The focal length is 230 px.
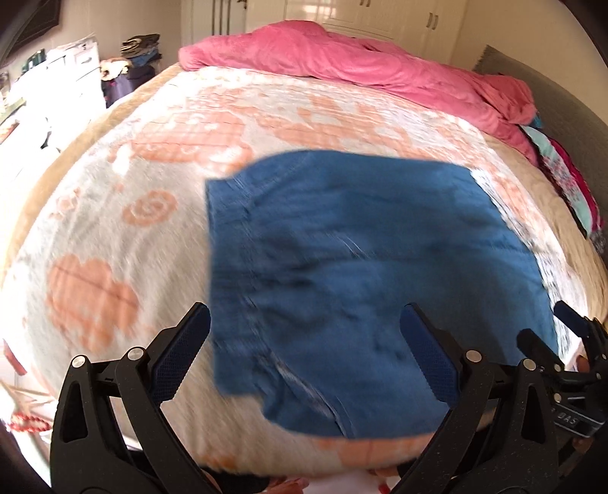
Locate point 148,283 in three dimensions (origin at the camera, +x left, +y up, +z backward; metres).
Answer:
(0.139, -0.037, -0.172)

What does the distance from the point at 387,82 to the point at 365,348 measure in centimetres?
81.9

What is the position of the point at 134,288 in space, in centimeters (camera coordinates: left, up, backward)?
(15.2, -4.2, -16.7)

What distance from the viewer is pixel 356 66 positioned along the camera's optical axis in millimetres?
598

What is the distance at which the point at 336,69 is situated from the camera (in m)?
0.602

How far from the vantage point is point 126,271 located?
6.84 inches

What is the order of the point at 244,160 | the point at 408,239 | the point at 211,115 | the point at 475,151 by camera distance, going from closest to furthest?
the point at 408,239, the point at 244,160, the point at 211,115, the point at 475,151

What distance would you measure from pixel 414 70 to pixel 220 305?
0.918 meters

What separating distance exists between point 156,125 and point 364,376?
0.485m

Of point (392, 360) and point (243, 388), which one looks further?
point (392, 360)

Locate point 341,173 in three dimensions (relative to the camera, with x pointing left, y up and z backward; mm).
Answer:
(-44, 83, -270)

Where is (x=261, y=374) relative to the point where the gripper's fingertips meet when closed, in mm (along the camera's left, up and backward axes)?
(27, -50, 0)

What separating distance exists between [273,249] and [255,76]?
0.561 meters

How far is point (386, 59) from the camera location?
59.7 centimetres

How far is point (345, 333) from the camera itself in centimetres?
15.3

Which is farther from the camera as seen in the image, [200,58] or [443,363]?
[200,58]

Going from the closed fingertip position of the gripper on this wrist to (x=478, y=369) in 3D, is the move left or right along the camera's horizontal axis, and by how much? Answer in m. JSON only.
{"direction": "right", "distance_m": 0.057}

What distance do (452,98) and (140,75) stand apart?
1817 millimetres

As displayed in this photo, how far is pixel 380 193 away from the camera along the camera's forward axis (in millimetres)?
266

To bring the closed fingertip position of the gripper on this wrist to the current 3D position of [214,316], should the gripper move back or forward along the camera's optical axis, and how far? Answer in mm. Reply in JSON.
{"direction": "forward", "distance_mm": 21}

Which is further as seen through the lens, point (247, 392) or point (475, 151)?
point (475, 151)

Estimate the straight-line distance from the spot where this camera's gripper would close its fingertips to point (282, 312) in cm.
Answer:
3.2

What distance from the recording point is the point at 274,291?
0.545 feet

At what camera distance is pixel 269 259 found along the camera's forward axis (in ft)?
0.604

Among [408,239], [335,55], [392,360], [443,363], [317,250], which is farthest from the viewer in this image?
[335,55]

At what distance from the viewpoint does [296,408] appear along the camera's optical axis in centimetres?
12.4

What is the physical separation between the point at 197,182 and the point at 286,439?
0.917ft
